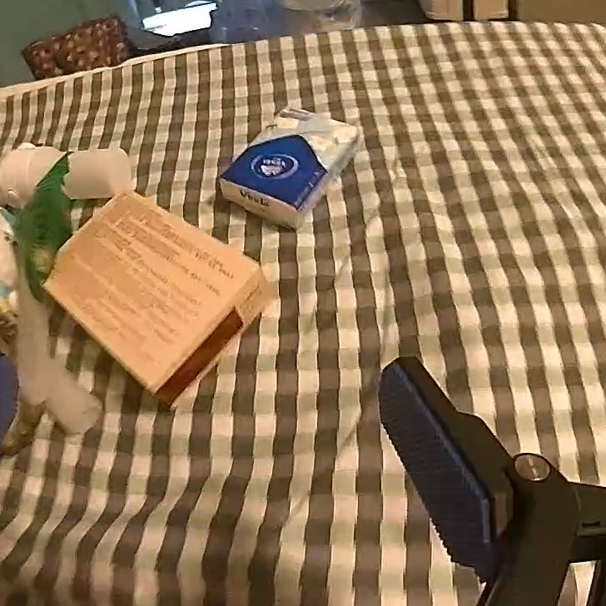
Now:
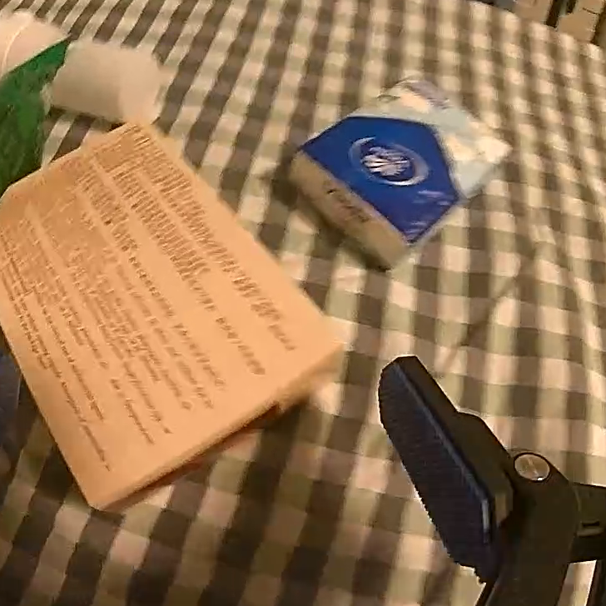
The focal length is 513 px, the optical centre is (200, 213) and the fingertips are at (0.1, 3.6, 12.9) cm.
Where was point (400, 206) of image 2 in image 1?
[286, 189]
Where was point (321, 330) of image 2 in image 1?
[251, 266]
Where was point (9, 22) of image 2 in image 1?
[20, 153]
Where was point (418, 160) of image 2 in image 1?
[292, 158]
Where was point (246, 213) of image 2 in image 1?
[203, 224]
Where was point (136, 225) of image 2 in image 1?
[137, 245]
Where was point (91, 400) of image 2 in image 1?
[137, 334]
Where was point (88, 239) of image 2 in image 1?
[113, 261]
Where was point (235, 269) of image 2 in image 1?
[195, 249]
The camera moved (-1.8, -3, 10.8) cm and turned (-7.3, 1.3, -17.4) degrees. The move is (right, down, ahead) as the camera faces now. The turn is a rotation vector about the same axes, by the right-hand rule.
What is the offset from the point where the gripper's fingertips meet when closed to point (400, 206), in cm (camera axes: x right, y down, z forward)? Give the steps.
In image 1: (286, 189)
Lens distortion: too large to triangulate
Depth by eye ≈ 15.3 cm
Right of the camera ≈ 6.3 cm
Down from the camera ≈ -0.2 cm
From the fingertips = (right, down, depth) − fingertips = (6.3, -0.2, 15.3) − (0.1, 3.6, 12.9) = (6.2, -3.8, 2.4) cm
Would closing now pinch that exact spot? no
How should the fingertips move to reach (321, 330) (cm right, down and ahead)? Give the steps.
In image 1: (251, 266)
Lens distortion: small
With the camera's turn undone = (251, 266) rotated by (7.3, -1.3, 17.4) degrees = (231, 212)
Shift in y = 212 − 330 = -118 px
Pixels from centre = 212 − 213 = -1 px
Depth = (focal length × move down − pixels from centre × move ahead) / shift = (513 × (-3) − (-1) × 10.8) / (-118) = (-1539 − (-10.8)) / (-118) = -1528.2 / (-118) = 13.0 cm
Right of the camera ≈ 3.2 cm
Down from the camera ≈ 3.1 cm
From the fingertips = (right, down, depth) − fingertips = (3.2, 3.1, 13.0) − (0.1, 3.6, 12.9) = (3.1, -0.5, 0.1) cm
Would closing now pinch that exact spot? maybe
